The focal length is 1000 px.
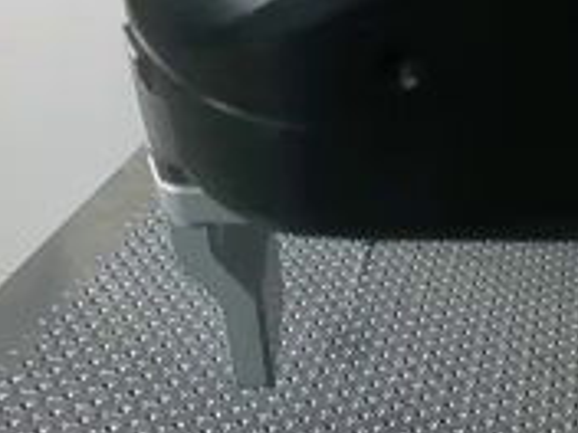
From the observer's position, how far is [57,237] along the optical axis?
872 mm

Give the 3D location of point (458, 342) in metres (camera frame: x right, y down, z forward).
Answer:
(0.140, 0.104, 0.813)

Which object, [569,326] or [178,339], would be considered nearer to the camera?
[178,339]

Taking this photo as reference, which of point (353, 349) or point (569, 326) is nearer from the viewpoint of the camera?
point (353, 349)

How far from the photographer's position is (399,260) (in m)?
0.91

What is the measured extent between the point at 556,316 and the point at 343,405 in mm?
247

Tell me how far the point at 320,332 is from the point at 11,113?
1152 mm

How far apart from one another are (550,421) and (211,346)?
0.874ft

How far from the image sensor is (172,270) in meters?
0.85

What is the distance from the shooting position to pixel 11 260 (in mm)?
1963

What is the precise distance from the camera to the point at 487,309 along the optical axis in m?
0.86

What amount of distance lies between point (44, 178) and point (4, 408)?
1203 mm

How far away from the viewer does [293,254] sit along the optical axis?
2.946ft

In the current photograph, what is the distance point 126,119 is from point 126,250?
2.953 feet

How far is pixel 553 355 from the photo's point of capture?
2.671ft

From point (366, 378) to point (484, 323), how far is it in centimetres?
14.2

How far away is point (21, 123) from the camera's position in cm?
180.5

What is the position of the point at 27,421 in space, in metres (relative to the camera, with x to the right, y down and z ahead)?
(-0.174, 0.137, 0.676)

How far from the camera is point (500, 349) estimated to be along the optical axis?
815 millimetres

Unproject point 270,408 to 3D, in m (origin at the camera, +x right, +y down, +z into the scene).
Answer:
(-0.014, 0.139, 0.715)
